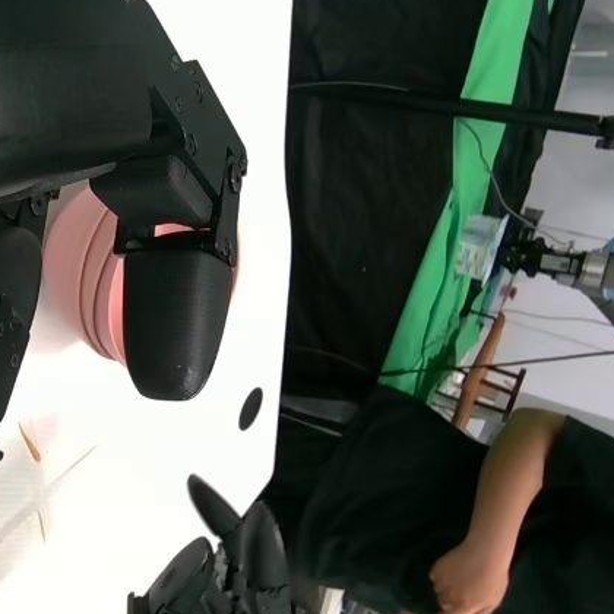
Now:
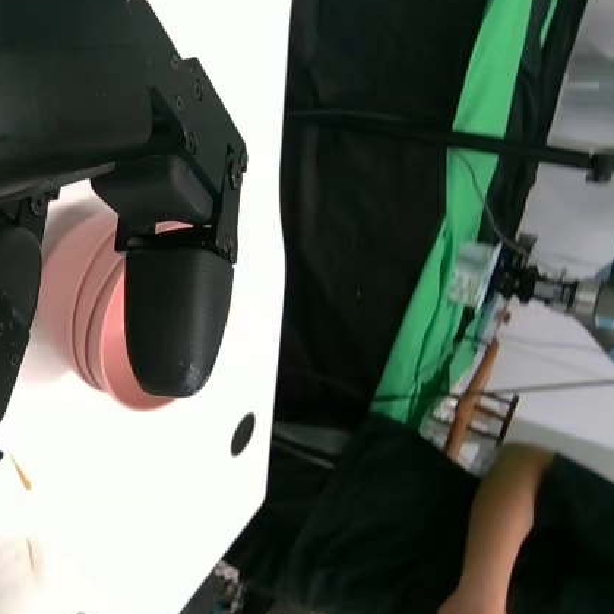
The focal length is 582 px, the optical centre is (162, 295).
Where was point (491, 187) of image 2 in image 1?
[498, 158]
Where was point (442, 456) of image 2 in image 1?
[450, 426]
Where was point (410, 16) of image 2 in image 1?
out of view
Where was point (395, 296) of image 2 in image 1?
[401, 269]
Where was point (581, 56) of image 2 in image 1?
[589, 24]
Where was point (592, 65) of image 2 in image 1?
[600, 33]
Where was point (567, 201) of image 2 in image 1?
[575, 173]
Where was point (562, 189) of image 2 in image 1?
[569, 160]
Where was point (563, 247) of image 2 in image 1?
[570, 223]
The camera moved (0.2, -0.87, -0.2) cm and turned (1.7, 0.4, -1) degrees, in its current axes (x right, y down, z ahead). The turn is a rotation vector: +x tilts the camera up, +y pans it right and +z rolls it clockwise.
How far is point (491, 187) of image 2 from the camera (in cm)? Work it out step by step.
Same point in image 1: (498, 158)
Lens distortion: small
Corrected for the turn = (498, 158) rotated by (-1.7, -0.4, 1) degrees = (493, 182)
Shift in y = 182 − 187 = -5 px, too small to triangulate
Depth by eye ≈ 103.1 cm
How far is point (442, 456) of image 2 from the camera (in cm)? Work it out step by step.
Same point in image 1: (450, 426)
Lens distortion: small
Corrected for the turn = (450, 426) rotated by (-1.7, -0.4, 1) degrees = (445, 449)
Shift in y = 449 − 456 = -7 px, too small to triangulate
Depth by eye ≈ 97.3 cm
